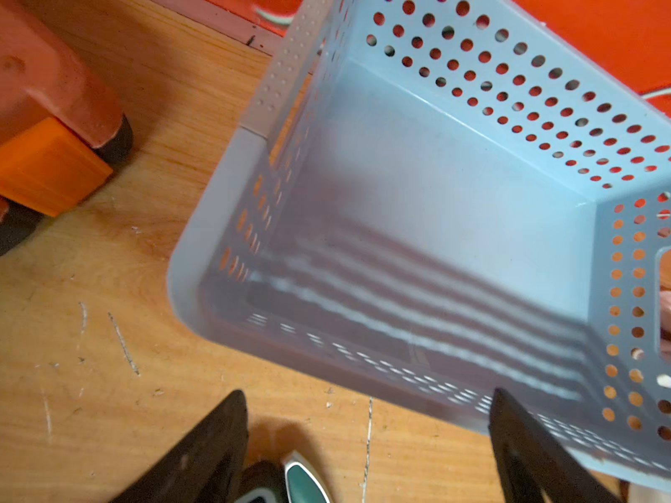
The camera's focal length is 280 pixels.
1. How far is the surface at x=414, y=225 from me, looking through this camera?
0.202 m, roughly.
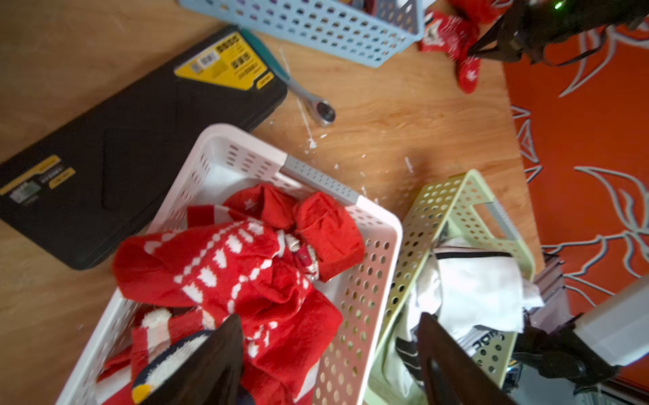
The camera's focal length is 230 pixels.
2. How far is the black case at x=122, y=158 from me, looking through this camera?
0.193 m, roughly.
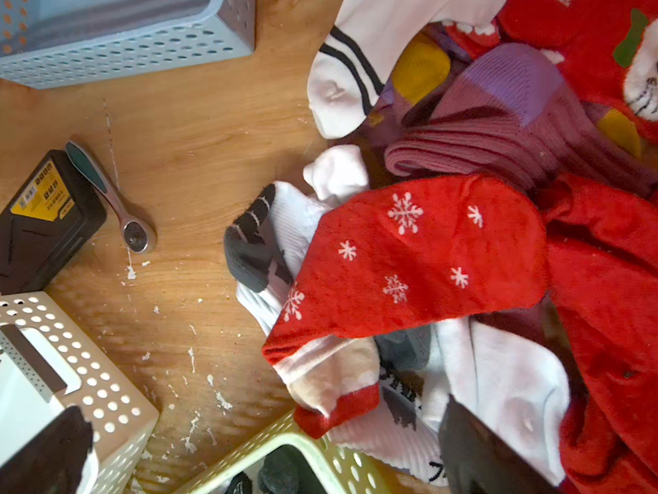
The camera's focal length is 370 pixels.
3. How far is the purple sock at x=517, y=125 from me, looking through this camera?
0.212 m, roughly.
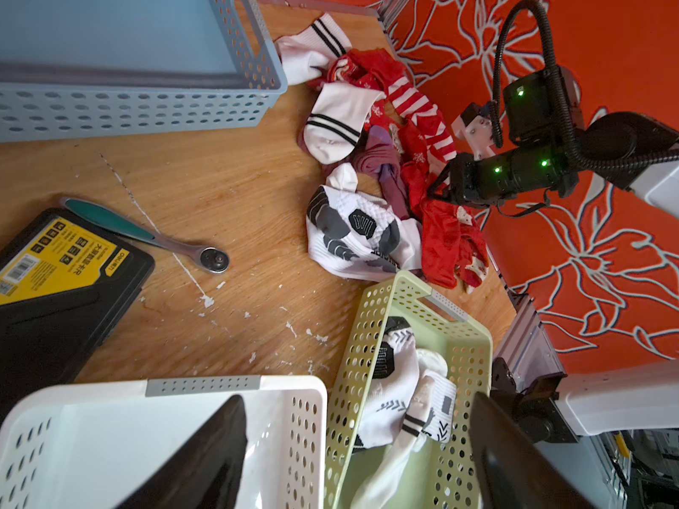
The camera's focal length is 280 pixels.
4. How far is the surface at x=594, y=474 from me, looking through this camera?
0.656 m, roughly.
